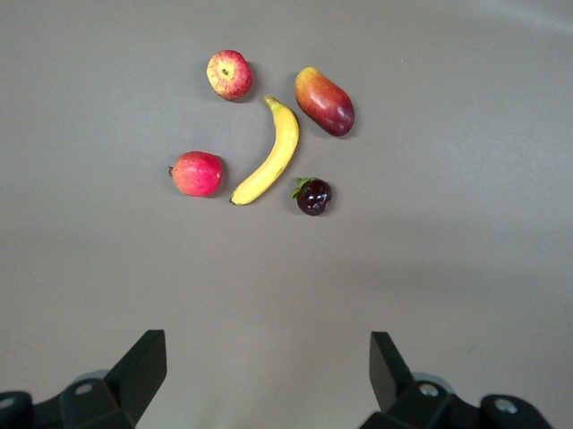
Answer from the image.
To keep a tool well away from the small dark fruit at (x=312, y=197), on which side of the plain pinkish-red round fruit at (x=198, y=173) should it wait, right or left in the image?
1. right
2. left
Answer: 2. left
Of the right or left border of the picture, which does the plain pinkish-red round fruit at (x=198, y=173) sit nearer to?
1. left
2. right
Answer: 1. left
